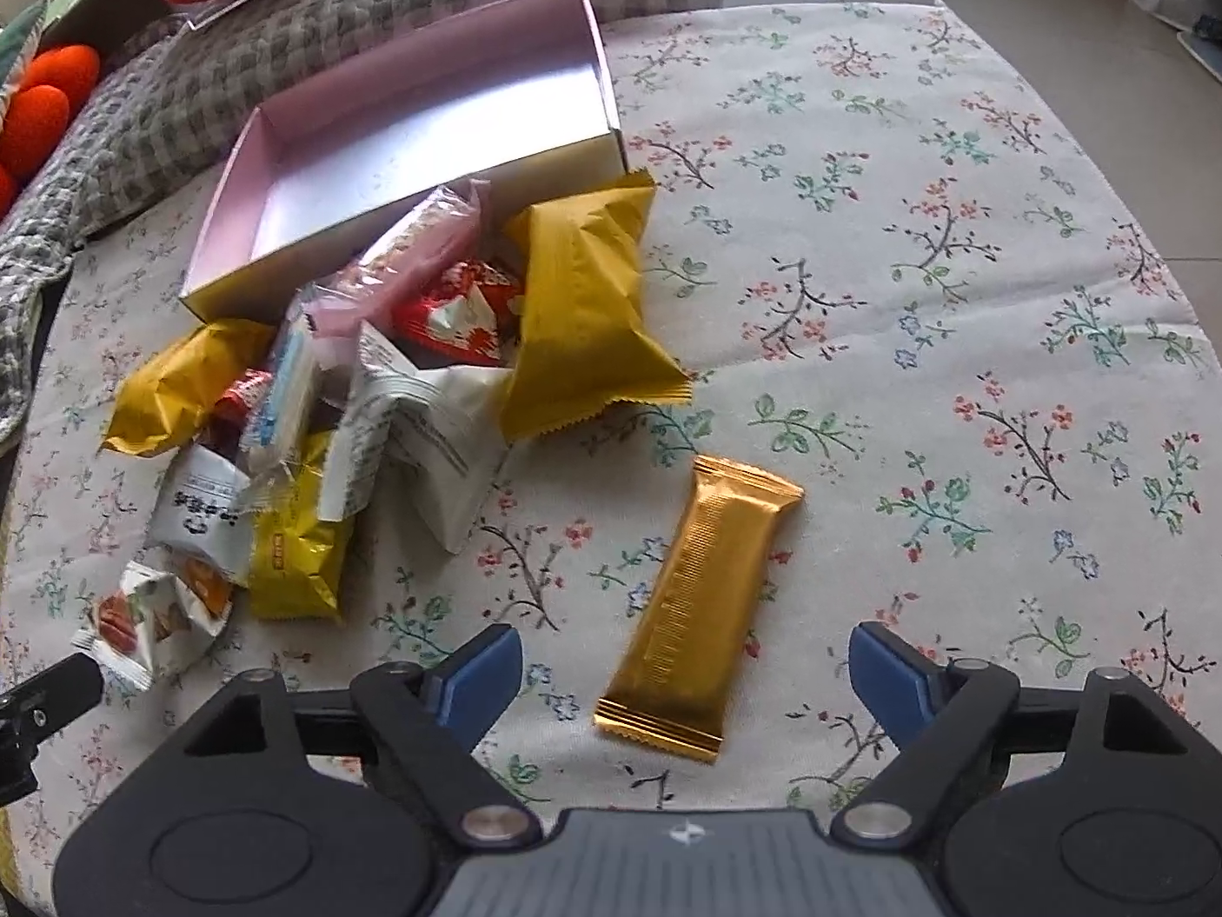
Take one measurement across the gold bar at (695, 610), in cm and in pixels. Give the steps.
Actual span ≈ 10.6 cm
Edge pixels: (651, 748), (743, 463)
Span in the image = sqrt((743 - 651)^2 + (748 - 463)^2) = 299 px
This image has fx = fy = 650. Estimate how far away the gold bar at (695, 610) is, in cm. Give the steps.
Distance = focal length * actual span / span in the image = 650 * 10.6 / 299 = 23.0 cm
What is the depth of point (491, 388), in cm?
23.7
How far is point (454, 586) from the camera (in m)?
0.231
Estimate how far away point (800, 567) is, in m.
0.223
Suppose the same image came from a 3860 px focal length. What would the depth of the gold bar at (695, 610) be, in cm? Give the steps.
Distance = focal length * actual span / span in the image = 3860 * 10.6 / 299 = 136.8 cm
